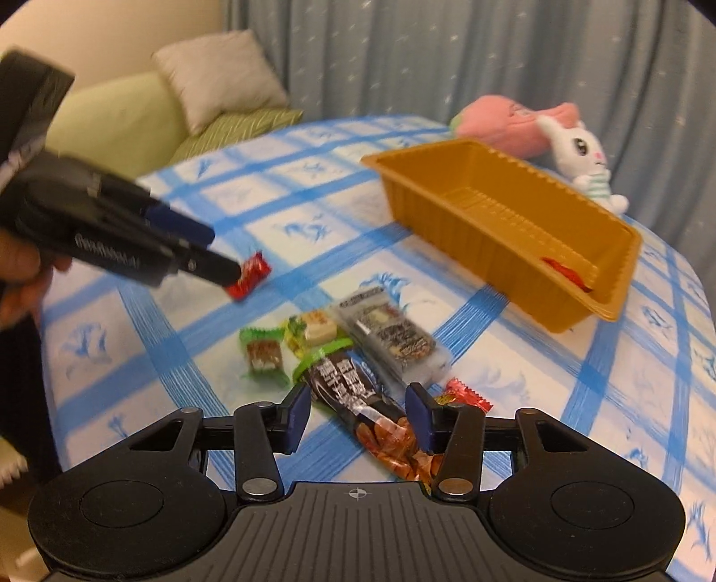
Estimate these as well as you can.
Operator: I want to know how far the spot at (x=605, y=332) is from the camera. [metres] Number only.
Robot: 0.258
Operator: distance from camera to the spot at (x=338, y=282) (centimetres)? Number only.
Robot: 26.9
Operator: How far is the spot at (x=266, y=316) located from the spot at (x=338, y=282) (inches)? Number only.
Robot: 2.6
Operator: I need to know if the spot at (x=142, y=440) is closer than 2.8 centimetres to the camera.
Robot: No.
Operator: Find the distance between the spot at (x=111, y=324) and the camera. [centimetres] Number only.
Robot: 21.0
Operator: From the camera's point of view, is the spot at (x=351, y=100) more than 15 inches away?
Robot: Yes.
